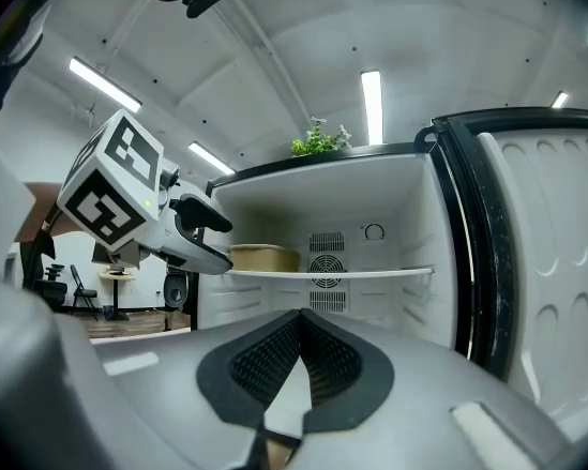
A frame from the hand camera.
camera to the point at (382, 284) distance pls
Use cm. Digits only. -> 32.6
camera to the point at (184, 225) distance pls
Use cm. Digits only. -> 21.1
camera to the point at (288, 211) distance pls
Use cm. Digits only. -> 36.9
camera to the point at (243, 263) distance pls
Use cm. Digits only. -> 28.3
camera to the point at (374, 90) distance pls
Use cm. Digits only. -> 123.8
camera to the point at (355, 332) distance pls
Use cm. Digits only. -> 7.4
